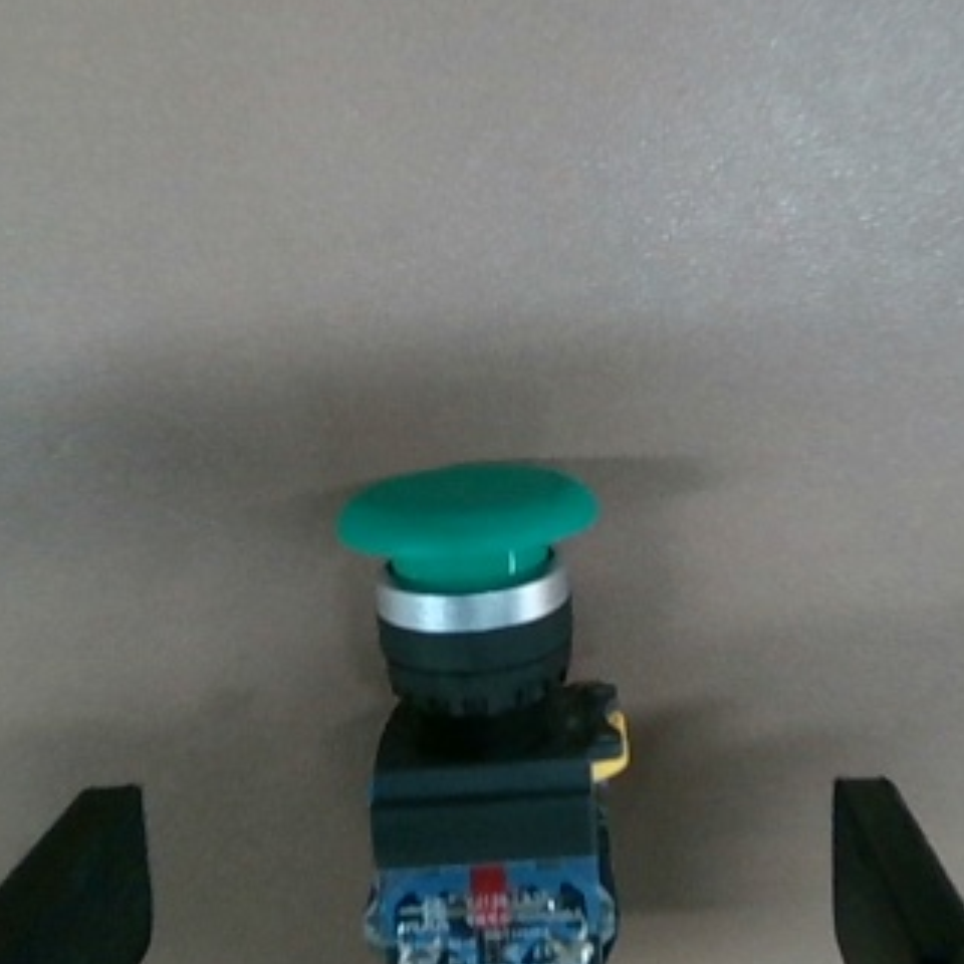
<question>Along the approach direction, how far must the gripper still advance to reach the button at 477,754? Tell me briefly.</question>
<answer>The button at 477,754 lies ahead of the gripper tips, along the gripper axis, by 0.2in.</answer>
